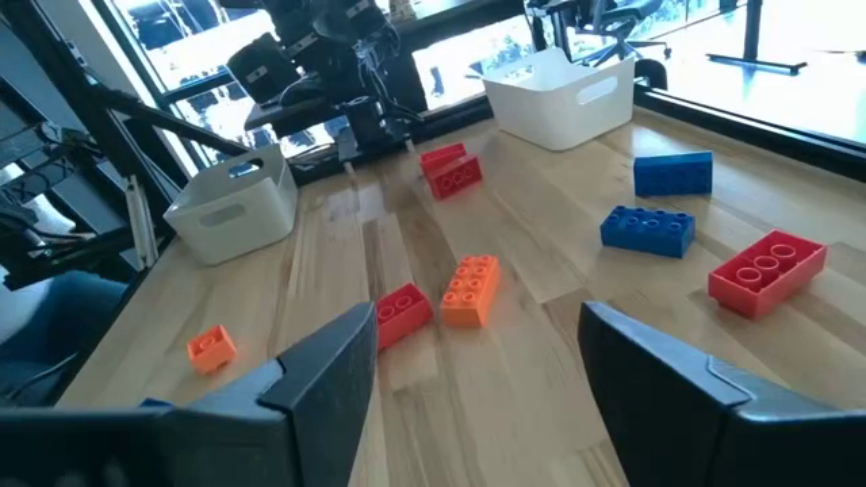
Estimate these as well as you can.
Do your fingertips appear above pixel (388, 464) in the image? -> Yes
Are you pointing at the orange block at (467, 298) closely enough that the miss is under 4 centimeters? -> No
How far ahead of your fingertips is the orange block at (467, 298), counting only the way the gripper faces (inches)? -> 8.1 inches
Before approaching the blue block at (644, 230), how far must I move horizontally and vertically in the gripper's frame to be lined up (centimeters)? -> Right by 14.7 centimeters; down by 5.4 centimeters
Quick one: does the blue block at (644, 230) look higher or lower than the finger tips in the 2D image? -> Higher
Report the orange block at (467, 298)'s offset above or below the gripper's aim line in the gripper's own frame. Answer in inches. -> Down by 4.0 inches
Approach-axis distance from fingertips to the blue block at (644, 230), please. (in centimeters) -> 22.9 centimeters
